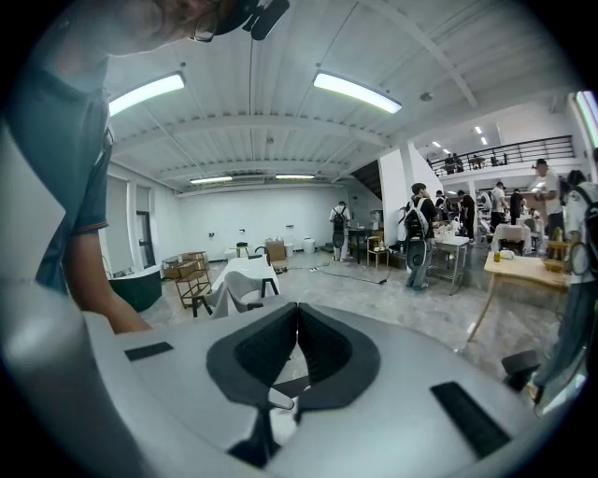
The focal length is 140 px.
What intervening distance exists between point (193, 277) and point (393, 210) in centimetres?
455.0

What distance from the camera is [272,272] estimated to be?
1.817m

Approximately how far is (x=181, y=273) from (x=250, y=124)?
3.538 m

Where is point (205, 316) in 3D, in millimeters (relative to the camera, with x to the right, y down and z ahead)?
(-1301, 1096, 1571)

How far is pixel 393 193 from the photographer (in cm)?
302.2

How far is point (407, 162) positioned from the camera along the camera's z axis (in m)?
2.119

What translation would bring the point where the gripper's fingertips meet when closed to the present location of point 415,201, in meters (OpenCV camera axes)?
(1.684, -0.567, 1.566)

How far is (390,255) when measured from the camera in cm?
292.1

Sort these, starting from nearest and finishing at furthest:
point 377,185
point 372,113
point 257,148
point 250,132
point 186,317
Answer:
1. point 186,317
2. point 372,113
3. point 250,132
4. point 257,148
5. point 377,185

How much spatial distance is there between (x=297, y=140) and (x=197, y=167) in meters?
2.600

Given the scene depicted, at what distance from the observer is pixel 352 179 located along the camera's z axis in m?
4.776

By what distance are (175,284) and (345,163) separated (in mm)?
5585

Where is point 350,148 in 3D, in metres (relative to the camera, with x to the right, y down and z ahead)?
(1.254, -2.152, 3.012)

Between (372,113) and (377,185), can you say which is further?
(377,185)

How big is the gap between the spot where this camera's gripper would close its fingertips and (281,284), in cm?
272.0

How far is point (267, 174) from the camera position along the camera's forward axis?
13.187 ft

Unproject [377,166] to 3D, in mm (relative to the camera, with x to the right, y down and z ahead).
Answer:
(2221, -2012, 3503)

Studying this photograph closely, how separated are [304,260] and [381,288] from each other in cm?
244.5

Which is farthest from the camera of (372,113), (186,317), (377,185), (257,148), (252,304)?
(377,185)

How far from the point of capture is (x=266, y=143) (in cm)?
258.8

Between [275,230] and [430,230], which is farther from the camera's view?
[275,230]

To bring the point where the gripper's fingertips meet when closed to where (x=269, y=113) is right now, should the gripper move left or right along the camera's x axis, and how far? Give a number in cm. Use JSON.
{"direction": "left", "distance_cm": 45.1}

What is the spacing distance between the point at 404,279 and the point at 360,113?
2974mm

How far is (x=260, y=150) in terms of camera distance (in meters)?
2.859

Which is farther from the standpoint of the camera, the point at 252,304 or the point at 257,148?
the point at 257,148

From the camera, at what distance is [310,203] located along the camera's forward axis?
4729mm

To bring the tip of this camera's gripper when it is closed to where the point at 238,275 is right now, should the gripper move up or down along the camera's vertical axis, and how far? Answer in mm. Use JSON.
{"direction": "down", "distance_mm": 314}
